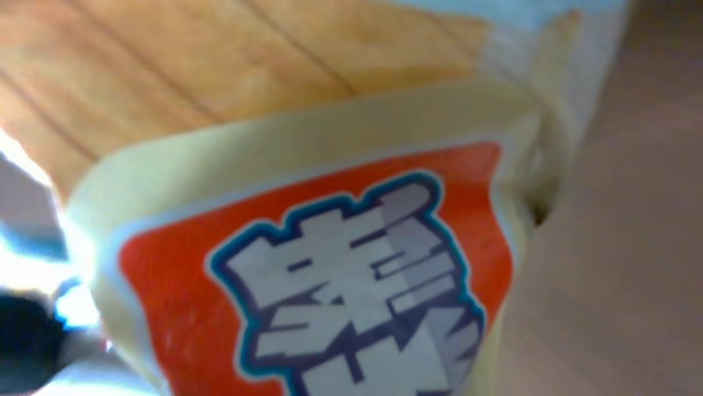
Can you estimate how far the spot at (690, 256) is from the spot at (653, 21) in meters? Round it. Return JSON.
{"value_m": 0.14}
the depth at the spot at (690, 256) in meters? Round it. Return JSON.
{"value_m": 0.19}
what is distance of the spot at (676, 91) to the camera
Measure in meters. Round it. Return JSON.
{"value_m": 0.20}
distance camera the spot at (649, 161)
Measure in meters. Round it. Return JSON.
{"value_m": 0.20}
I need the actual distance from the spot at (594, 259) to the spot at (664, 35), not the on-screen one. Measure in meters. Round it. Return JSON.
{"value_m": 0.14}
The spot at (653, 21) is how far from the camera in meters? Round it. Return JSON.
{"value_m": 0.21}
